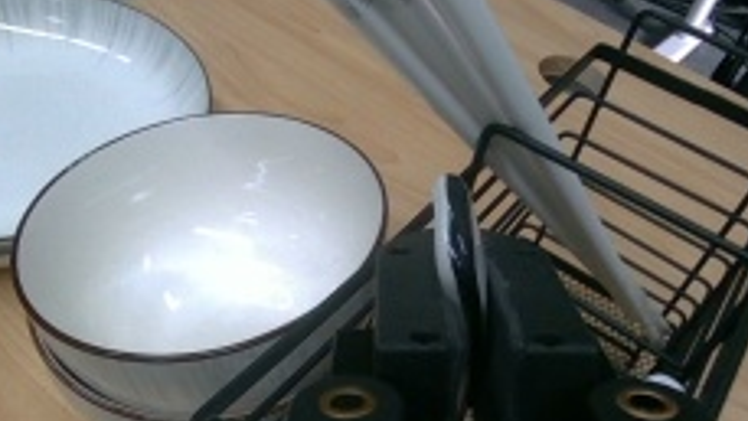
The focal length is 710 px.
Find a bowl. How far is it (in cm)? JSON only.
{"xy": [200, 233], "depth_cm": 26.1}
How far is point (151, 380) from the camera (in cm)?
18.4
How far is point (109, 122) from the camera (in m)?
0.360
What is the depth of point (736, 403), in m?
0.320
